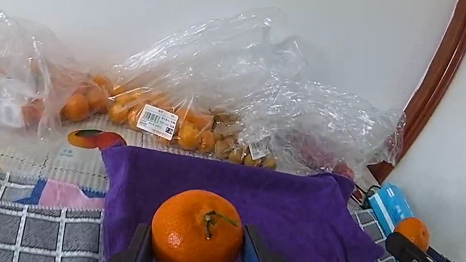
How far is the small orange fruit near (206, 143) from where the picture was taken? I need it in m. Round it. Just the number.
0.38

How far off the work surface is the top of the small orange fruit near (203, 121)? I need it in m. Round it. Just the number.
0.04

